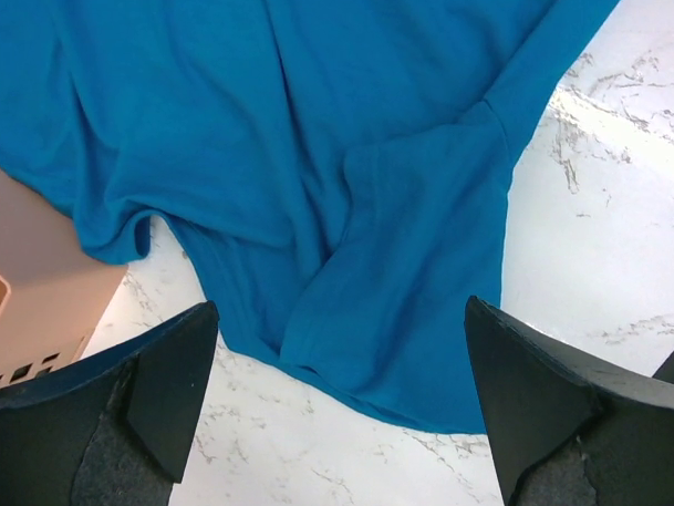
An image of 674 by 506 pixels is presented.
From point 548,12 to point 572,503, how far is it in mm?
225

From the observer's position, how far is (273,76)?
10.10 inches

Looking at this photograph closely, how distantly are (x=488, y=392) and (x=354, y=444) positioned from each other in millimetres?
188

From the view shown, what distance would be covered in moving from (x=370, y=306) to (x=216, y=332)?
0.117m

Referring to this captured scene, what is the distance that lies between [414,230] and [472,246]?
33 mm

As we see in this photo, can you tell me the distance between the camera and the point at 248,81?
0.261 metres

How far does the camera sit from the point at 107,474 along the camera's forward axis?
8.0 centimetres

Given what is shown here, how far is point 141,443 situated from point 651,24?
0.280 metres

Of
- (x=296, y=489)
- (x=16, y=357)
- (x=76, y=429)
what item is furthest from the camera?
(x=296, y=489)

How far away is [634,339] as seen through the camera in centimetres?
23.3

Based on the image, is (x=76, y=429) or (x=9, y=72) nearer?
(x=76, y=429)

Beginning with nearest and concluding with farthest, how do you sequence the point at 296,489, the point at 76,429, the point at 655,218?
the point at 76,429 → the point at 655,218 → the point at 296,489

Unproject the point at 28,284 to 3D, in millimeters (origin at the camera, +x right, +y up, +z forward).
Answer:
(-173, -17, 243)

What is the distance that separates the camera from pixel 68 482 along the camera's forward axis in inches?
2.73

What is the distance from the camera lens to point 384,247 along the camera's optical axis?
0.252 metres

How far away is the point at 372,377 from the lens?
0.265 meters

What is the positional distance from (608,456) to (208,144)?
267mm

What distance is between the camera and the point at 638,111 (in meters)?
0.220

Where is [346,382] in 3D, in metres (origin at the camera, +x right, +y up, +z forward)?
(0.006, -0.081, 0.270)

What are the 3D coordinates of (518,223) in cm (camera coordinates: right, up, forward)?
(10.2, 1.7, 24.2)

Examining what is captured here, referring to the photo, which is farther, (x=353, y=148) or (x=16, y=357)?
(x=16, y=357)

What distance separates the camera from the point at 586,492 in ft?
0.242

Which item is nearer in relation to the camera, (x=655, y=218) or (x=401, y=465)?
(x=655, y=218)
